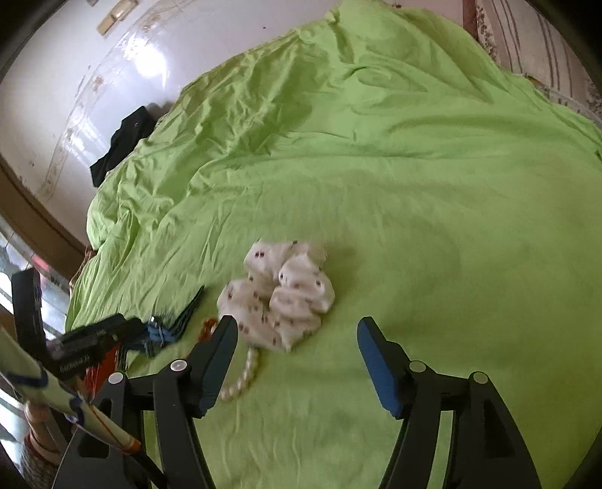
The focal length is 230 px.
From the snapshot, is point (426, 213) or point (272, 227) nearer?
point (426, 213)

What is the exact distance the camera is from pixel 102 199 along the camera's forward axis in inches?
18.40

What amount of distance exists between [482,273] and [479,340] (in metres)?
0.042

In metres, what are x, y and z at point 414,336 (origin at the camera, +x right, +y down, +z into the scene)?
(0.066, 0.044, 0.114)

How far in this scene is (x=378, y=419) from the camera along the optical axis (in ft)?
0.322

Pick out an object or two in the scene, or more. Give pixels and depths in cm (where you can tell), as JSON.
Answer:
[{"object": "scrunchie", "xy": [282, 297], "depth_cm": 15.1}, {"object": "black garment", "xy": [120, 143], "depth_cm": 47.5}, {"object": "pearl bracelet", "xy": [241, 380]}]

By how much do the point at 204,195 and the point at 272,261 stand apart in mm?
254

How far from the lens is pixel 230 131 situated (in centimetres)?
32.4

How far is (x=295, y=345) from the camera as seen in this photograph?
0.152m

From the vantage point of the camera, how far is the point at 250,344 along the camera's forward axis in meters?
0.169

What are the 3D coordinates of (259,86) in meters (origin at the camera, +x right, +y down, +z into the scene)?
(-0.060, -0.273, 0.286)

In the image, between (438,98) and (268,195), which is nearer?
(438,98)

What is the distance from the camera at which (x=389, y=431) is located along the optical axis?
0.299 feet

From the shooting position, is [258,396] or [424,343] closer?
[424,343]

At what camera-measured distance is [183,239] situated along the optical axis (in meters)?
0.328

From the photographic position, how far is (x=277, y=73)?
0.274 metres

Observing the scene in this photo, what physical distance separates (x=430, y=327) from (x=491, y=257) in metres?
0.063

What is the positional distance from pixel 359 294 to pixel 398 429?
0.091 metres
